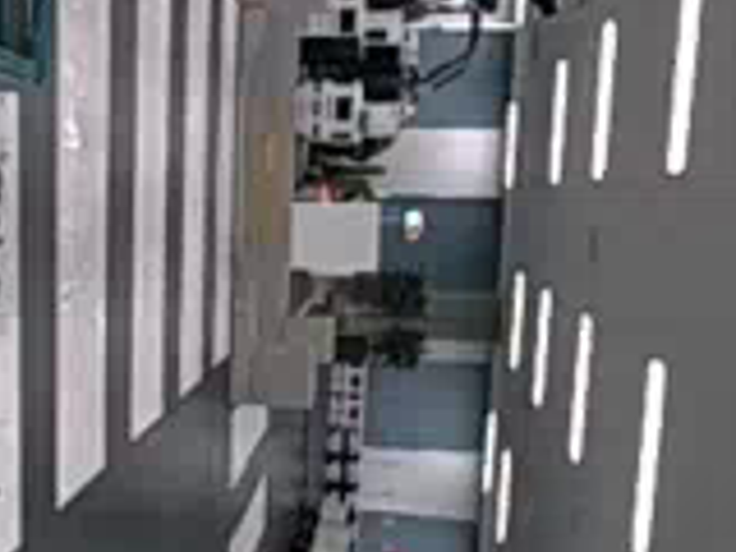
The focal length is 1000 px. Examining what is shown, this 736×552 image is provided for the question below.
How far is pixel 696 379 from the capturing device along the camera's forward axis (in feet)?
18.735

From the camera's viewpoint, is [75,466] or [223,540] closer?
[75,466]

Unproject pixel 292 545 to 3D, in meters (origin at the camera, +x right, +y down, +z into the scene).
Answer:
(-0.892, 3.129, 11.440)

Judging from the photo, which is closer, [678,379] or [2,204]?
[2,204]

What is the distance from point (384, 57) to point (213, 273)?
449.6 cm

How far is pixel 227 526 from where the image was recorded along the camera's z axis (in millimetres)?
6710

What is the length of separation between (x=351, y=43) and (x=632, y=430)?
4.179m

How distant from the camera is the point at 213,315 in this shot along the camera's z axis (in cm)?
583.1

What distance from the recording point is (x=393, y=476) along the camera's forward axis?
13.682 meters

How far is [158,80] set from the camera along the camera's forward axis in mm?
4266

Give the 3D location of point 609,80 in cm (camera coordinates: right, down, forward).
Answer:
(182.8, -151.6, 843.9)

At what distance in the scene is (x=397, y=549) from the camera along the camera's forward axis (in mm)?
13346

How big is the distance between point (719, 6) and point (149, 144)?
332.6cm

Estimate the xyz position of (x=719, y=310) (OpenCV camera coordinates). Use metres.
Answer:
(1.743, 0.191, 5.477)

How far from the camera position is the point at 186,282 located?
4988 millimetres

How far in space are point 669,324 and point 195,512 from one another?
301.8 centimetres

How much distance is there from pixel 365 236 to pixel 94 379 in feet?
18.634

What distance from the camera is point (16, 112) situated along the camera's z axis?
8.796 ft

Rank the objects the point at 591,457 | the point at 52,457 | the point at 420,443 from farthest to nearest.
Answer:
the point at 420,443, the point at 591,457, the point at 52,457

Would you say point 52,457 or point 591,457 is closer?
point 52,457

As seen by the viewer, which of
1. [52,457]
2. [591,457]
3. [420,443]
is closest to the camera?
[52,457]

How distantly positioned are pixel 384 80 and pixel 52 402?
7137mm

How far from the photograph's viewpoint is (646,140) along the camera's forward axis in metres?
7.269
